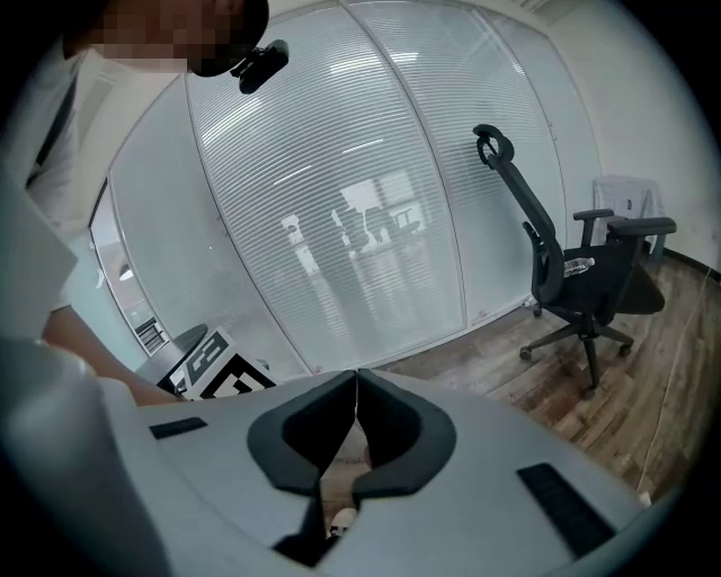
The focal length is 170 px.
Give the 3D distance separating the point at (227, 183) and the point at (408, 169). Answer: 88.7 centimeters
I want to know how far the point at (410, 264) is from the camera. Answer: 83.5 centimeters
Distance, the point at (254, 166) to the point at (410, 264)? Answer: 91.0 centimeters
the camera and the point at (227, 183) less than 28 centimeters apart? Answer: no
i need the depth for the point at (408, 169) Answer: 67.7 centimeters
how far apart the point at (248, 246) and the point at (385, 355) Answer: 101.4 centimeters
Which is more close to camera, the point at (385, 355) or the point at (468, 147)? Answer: the point at (468, 147)
